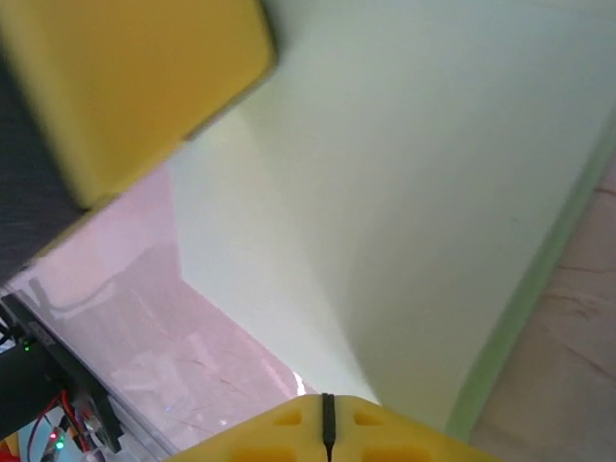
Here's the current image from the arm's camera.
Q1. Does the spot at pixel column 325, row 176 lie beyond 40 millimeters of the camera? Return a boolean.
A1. True

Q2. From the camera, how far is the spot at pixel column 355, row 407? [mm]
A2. 81 millimeters.

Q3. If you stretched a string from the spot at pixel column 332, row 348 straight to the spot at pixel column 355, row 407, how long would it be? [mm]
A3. 25 millimeters.

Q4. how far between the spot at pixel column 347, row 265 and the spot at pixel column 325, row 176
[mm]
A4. 18 millimeters.

